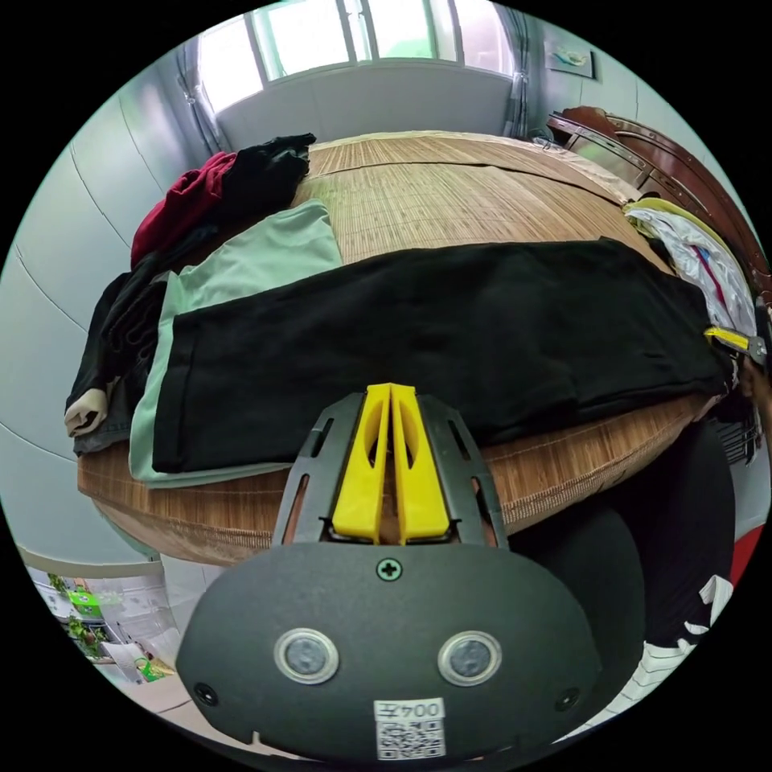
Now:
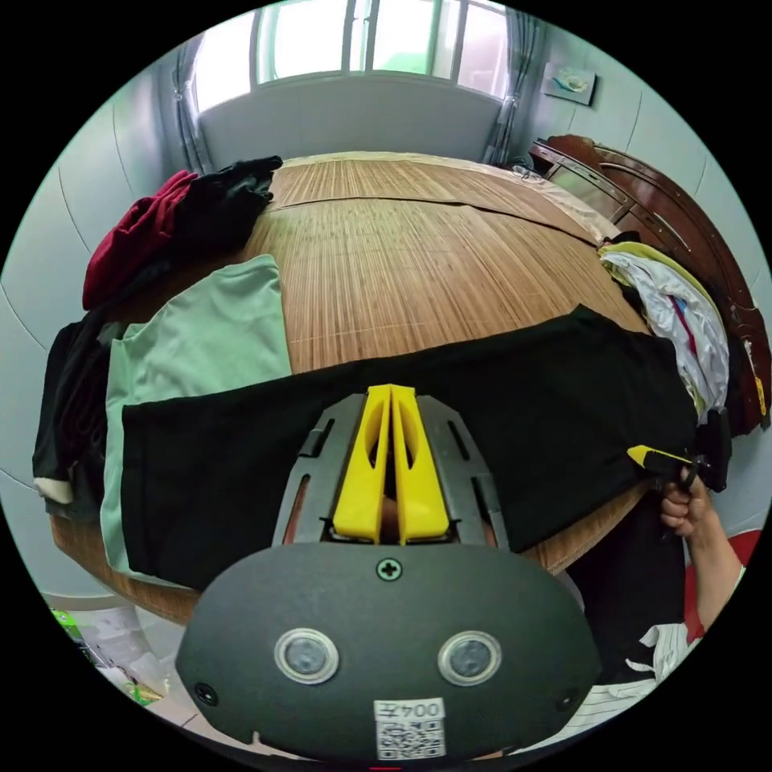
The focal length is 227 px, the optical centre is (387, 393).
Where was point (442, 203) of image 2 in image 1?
[467, 164]
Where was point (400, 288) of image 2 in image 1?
[437, 217]
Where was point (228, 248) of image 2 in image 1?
[275, 207]
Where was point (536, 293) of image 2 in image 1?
[562, 228]
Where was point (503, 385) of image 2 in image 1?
[538, 277]
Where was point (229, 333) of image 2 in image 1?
[285, 255]
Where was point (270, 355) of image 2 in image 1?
[326, 262]
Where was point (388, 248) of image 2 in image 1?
[422, 194]
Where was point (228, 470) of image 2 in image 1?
[283, 339]
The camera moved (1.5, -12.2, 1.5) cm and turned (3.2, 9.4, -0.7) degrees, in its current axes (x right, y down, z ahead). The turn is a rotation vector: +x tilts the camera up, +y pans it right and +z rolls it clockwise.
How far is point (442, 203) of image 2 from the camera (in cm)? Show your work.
Match in image 1: (467, 164)
Lens distortion: too large to triangulate
Depth by eye ≈ 52.6 cm
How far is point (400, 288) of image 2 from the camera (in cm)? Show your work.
Match in image 1: (437, 217)
Lens distortion: too large to triangulate
Depth by eye ≈ 33.5 cm
